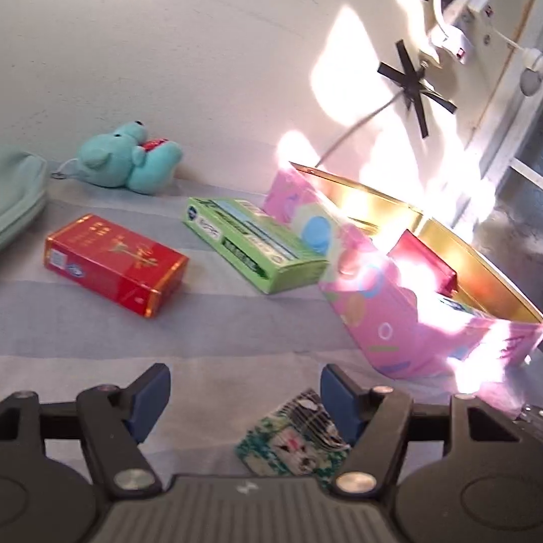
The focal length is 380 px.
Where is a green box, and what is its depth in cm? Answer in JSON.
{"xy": [254, 242], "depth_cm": 32.0}
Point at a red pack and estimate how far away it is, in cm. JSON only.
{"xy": [423, 262], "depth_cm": 44.5}
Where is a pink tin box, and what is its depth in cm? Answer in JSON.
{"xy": [380, 313], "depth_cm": 28.5}
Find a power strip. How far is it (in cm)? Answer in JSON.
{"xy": [456, 25], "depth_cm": 42.2}
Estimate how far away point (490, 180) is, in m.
0.676
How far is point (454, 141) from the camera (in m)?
0.654
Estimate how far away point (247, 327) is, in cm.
27.0
